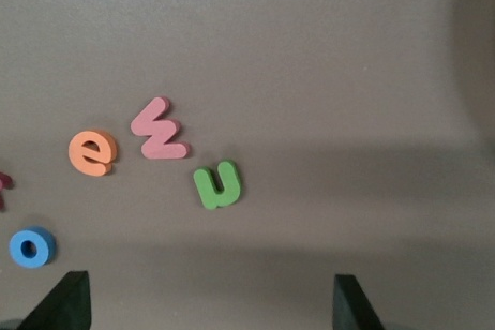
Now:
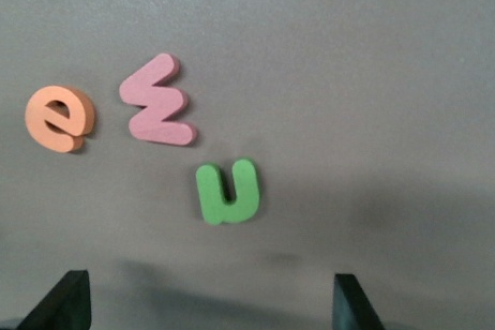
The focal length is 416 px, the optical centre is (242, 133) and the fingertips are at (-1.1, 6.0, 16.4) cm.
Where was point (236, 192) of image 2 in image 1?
[223, 184]
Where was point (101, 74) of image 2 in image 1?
[116, 117]
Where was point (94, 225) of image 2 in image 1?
[130, 223]
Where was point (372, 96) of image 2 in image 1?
[308, 99]
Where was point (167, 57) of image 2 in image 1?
[160, 99]
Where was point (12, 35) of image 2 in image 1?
[49, 99]
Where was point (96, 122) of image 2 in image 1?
[119, 151]
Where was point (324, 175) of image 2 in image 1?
[283, 162]
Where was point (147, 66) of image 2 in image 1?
[147, 108]
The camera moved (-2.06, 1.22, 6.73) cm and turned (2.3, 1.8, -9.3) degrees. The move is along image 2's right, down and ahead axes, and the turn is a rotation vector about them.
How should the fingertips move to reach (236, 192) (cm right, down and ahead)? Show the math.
Match in image 1: (223, 184)
Lens distortion: small
Without the rotation = (223, 184) rotated by (-2.3, -1.8, 9.3) degrees = (200, 196)
Parallax in x = 200 - 236 = -36 px
Pixels from centre = 200 - 242 = -42 px
Depth = (focal length * move right - pixels from centre * move ahead) / parallax = (416 * (-2.06) - (-42) * 6.73) / (-36) = (-856.96 - (-282.66)) / (-36) = -574.3 / (-36) = 16.0 cm
Right of the camera = (x - centre x) * depth / focal length = (236 - 242) * 16.0 / 416 = -0.2 cm
Down from the camera = (y - centre y) * depth / focal length = (192 - 133) * 16.0 / 416 = 2.3 cm
From the fingertips = (right, down, depth) - fingertips = (-0.2, 2.3, 16.0) - (-1.1, 6.0, 16.4) = (0.9, -3.7, -0.4) cm
Between the fingers? no
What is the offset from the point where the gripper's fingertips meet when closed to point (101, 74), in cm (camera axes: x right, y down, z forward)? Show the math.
Match in image 1: (116, 117)
Lens distortion: small
Without the rotation = (116, 117) rotated by (-2.3, -1.8, 9.3) degrees = (105, 112)
Parallax in y = 112 - 74 = 38 px
Pixels from centre = 112 - 133 = -21 px
Depth = (focal length * move down - pixels from centre * move ahead) / parallax = (416 * 1.22 - (-21) * 6.73) / 38 = (507.52 - (-141.33)) / 38 = 648.85 / 38 = 17.1 cm
Right of the camera = (x - centre x) * depth / focal length = (101 - 242) * 17.1 / 416 = -5.8 cm
Down from the camera = (y - centre y) * depth / focal length = (74 - 133) * 17.1 / 416 = -2.4 cm
From the fingertips = (right, down, depth) - fingertips = (-5.8, -2.4, 17.1) - (-1.1, 6.0, 16.4) = (-4.7, -8.4, 0.7) cm
Between the fingers? no
